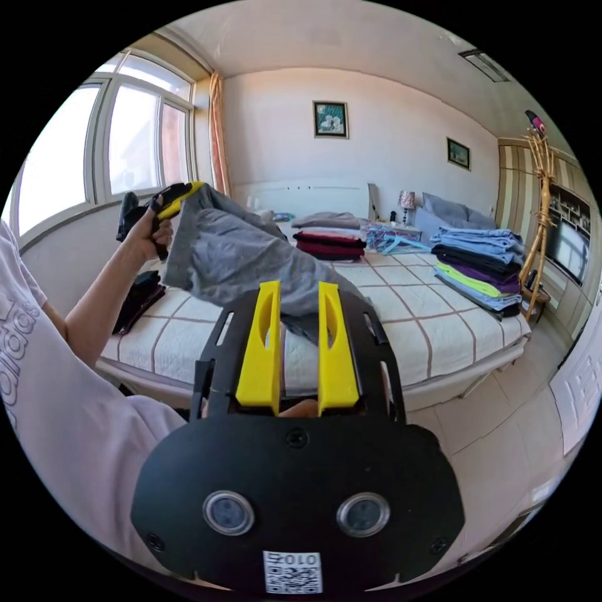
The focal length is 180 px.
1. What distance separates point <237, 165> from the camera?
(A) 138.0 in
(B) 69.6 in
(B) 69.6 in
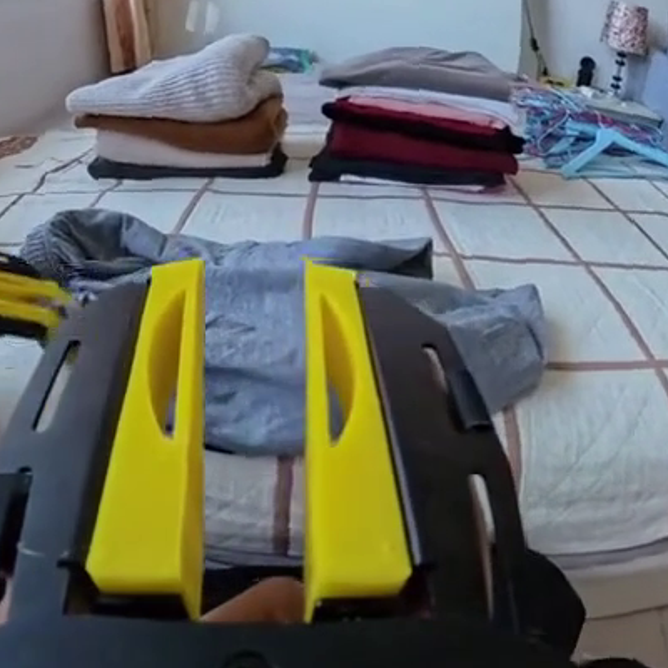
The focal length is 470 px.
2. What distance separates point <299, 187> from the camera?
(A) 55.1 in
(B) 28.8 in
(B) 28.8 in
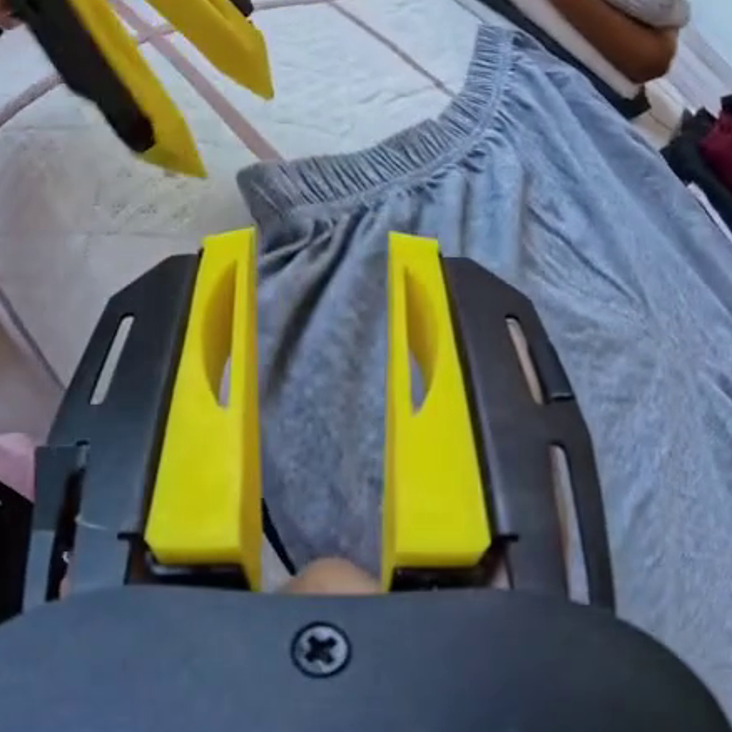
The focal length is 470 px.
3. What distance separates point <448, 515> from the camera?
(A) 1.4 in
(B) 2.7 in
(B) 2.7 in
